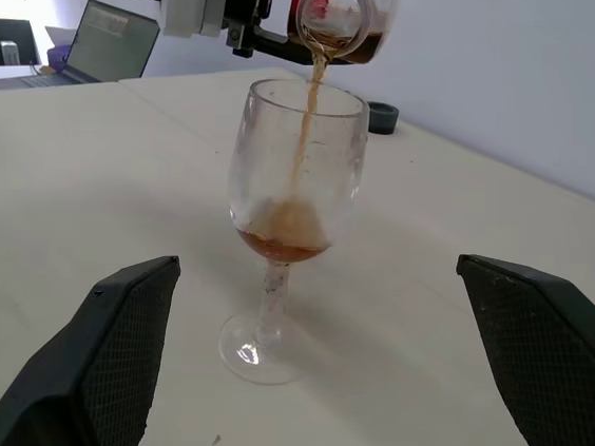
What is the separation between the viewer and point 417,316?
33.5cm

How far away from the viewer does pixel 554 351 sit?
0.232 ft

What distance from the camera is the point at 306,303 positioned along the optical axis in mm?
327

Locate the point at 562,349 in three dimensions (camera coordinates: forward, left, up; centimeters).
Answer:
(6.9, -4.3, -2.1)

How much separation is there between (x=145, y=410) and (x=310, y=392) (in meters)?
0.199

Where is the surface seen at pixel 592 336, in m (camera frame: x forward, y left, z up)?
(0.065, -0.046, -0.018)

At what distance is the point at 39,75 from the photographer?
42.47 inches

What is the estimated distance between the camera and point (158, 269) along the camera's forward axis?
3.53 inches

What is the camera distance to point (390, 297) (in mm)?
349

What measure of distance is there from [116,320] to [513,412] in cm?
7.7

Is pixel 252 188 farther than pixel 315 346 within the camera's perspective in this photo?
No

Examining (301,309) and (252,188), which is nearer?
(252,188)

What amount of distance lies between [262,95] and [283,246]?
0.075m

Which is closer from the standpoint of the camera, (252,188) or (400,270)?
(252,188)

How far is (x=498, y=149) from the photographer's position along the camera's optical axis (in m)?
0.671

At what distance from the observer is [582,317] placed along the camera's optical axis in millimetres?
70

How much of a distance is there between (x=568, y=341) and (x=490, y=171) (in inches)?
24.13
